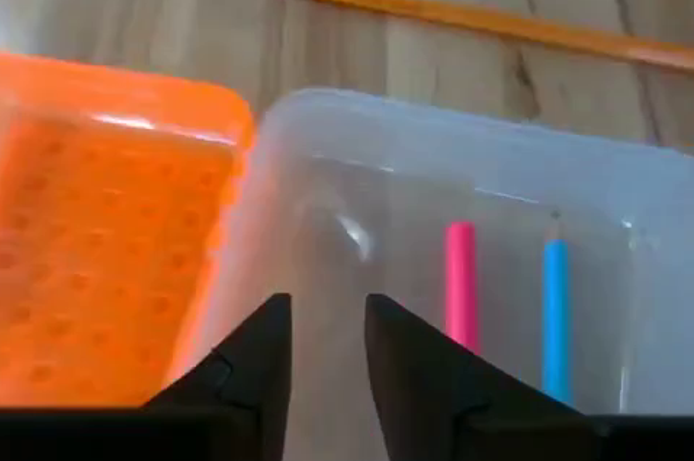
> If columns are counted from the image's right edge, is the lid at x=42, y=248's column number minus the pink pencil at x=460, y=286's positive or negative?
positive
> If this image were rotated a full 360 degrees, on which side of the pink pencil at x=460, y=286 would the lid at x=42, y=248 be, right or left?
left
